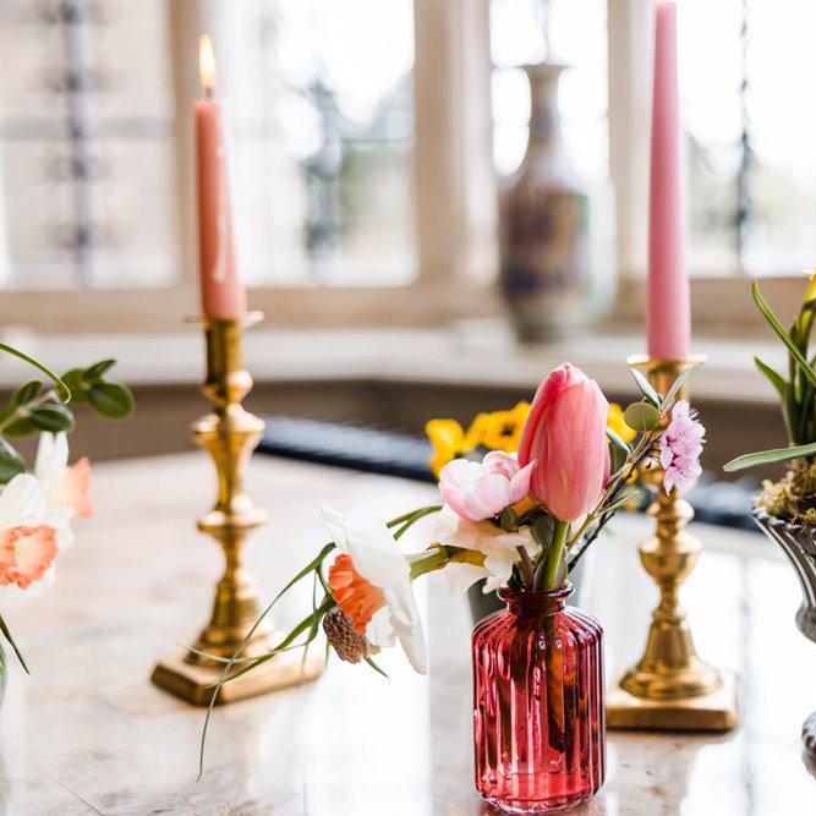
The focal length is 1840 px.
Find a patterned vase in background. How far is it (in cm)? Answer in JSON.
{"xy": [546, 226], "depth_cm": 232.8}
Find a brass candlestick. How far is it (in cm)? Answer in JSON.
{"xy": [230, 536], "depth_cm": 99.2}
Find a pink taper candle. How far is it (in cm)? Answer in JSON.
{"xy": [215, 201], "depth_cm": 98.3}
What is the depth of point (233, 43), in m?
2.764
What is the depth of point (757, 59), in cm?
235.2
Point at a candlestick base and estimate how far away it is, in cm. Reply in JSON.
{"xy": [669, 633], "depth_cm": 92.6}
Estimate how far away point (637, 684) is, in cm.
92.8
